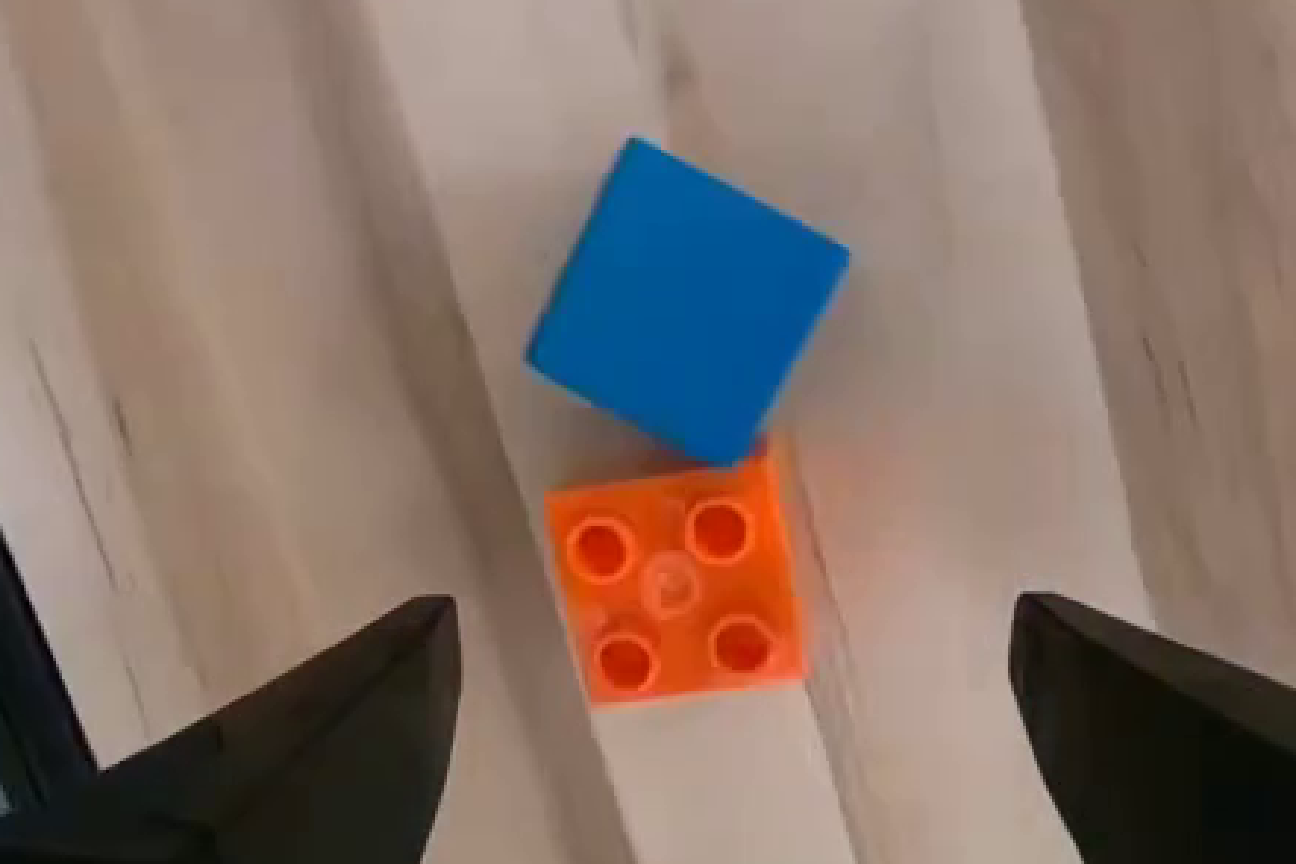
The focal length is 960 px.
<question>How wide is the orange square block at pixel (677,577) where the fingers would close on it?
1: 5.8 centimeters
2: 3.2 centimeters</question>
<answer>2</answer>
<question>Work out how far the blue square block at pixel (686,298) is from the camera's viewpoint.
1: 21.3 centimeters
2: 11.8 centimeters</question>
<answer>2</answer>
<question>What's the range from the camera to the orange square block at pixel (677,577)?
1: 3.2 centimeters
2: 12.9 centimeters
3: 25.9 centimeters
4: 6.4 centimeters</question>
<answer>2</answer>
